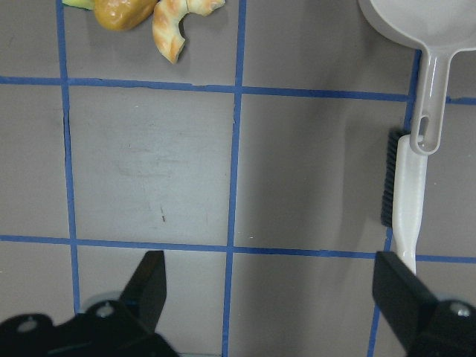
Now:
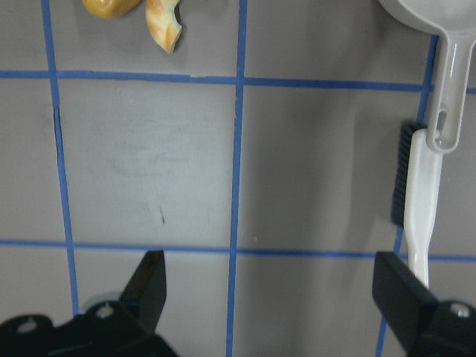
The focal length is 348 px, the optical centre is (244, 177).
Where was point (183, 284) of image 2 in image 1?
[182, 282]
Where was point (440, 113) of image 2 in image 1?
[422, 119]
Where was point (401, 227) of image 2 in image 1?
[390, 227]
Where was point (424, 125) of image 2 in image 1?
[409, 131]
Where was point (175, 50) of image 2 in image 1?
[178, 61]
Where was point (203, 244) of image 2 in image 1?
[201, 243]
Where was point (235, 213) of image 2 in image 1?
[232, 214]
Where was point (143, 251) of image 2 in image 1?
[143, 249]
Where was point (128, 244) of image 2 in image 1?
[130, 242]
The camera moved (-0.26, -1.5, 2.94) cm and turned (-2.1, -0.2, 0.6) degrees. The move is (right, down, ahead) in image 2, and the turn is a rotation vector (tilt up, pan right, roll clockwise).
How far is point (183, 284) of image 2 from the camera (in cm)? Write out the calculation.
In image 1: (182, 282)
Lens distortion: small
Without the rotation = (182, 282) rotated by (2.1, 0.2, -0.6) degrees = (185, 269)
Parallax in y = 269 − 284 = -15 px
Pixels from centre = 269 − 177 = 92 px
Depth = (focal length × move down − pixels from centre × move ahead) ÷ parallax = (348 × (-1.5) − 92 × 2.94) ÷ (-15) = (-522 − 270.48) ÷ (-15) = -792.48 ÷ (-15) = 52.8 cm
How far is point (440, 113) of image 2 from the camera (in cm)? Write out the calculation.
In image 1: (422, 119)
Lens distortion: small
Without the rotation = (422, 119) rotated by (2.1, 0.2, -0.6) degrees = (424, 104)
Parallax in x = 424 − 440 = -16 px
Pixels from centre = 424 − 244 = 180 px
Depth = (focal length × move right − pixels from centre × move ahead) ÷ parallax = (348 × (-0.26) − 180 × 2.94) ÷ (-16) = (-90.48 − 529.2) ÷ (-16) = -619.68 ÷ (-16) = 38.7 cm
